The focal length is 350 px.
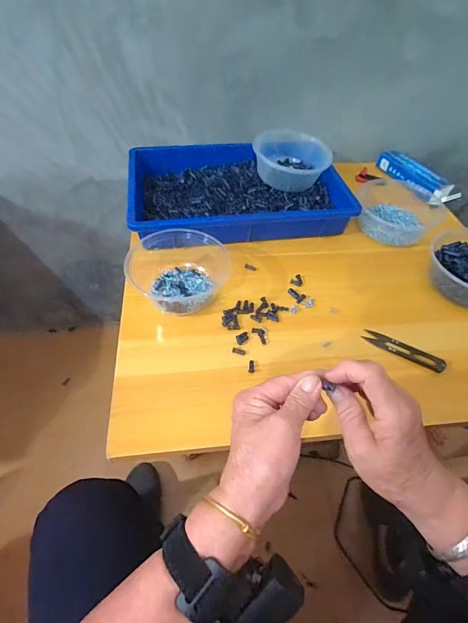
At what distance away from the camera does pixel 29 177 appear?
0.754 m

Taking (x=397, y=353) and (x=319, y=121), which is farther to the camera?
(x=319, y=121)

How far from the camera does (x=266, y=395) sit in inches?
11.02

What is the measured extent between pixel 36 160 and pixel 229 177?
406mm

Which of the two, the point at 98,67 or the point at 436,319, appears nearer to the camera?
the point at 436,319

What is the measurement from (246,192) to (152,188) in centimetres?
17.4

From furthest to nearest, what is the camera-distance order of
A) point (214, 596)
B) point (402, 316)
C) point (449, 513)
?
point (402, 316)
point (449, 513)
point (214, 596)

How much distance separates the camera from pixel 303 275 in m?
0.542

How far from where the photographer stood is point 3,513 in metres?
0.756

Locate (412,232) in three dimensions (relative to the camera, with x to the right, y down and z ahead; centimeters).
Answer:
(30.5, -13.4, 60.1)

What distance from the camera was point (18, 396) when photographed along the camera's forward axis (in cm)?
102.1

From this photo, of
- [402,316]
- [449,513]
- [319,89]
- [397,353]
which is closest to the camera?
[449,513]

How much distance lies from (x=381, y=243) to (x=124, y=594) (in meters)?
0.576

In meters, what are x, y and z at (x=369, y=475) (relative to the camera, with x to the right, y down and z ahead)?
(0.100, 0.121, 0.260)

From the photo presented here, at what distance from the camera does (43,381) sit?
3.484 ft

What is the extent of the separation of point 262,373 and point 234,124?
541mm

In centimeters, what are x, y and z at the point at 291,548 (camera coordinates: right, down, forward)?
(12.2, 50.2, 74.6)

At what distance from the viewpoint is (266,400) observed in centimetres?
27.7

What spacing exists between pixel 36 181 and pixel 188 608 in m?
0.818

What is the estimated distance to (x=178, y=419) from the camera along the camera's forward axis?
1.285 ft

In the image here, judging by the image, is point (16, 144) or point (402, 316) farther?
point (16, 144)

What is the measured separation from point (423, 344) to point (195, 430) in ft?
1.042

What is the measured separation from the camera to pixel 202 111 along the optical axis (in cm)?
68.2
